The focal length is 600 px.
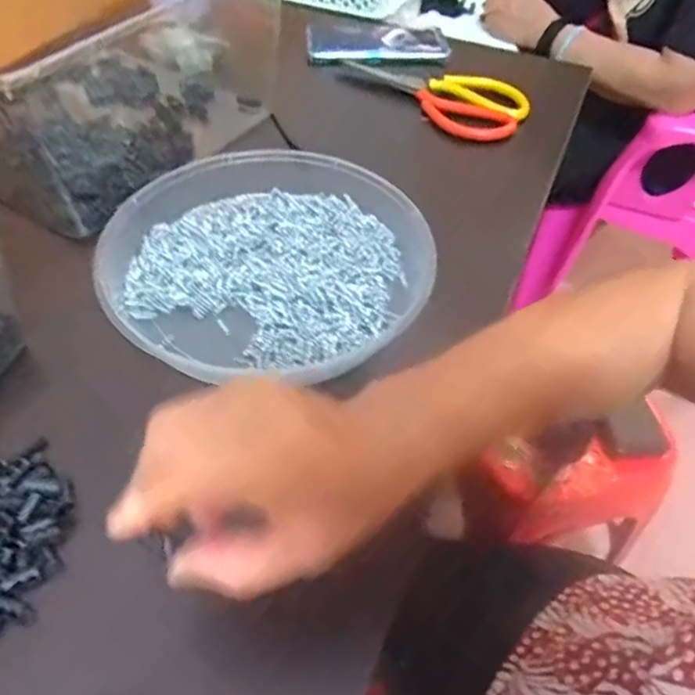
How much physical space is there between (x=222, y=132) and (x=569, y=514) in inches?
22.66

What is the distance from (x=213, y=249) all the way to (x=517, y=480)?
1.499 ft

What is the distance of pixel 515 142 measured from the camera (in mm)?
783

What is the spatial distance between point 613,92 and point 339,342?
0.752m

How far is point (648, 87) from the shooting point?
33.87 inches

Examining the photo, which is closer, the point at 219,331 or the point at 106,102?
the point at 219,331

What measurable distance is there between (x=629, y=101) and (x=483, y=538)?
67.3 cm

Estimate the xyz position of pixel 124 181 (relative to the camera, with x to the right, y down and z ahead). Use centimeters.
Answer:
(-19.5, -14.5, 52.3)

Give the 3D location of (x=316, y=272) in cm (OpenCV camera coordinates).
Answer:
(-2.3, -5.6, 45.0)

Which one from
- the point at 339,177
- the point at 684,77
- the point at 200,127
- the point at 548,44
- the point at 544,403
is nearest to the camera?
the point at 544,403

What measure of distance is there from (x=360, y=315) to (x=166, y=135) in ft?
0.996

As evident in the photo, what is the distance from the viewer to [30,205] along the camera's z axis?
0.480 m

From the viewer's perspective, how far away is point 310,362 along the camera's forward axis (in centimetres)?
40.1

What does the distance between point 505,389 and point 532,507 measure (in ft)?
1.589

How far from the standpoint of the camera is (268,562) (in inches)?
8.90

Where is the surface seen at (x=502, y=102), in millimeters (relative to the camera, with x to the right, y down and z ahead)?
(163, -258, 630)

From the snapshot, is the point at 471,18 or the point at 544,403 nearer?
the point at 544,403

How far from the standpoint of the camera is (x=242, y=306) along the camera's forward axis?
1.424 ft

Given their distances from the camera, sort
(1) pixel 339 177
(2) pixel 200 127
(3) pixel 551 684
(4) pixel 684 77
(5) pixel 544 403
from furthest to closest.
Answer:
1. (4) pixel 684 77
2. (2) pixel 200 127
3. (1) pixel 339 177
4. (3) pixel 551 684
5. (5) pixel 544 403

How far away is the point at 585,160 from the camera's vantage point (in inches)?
40.17

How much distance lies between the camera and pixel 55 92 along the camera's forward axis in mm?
641

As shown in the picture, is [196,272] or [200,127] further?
[200,127]

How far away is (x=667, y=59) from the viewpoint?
0.860 meters
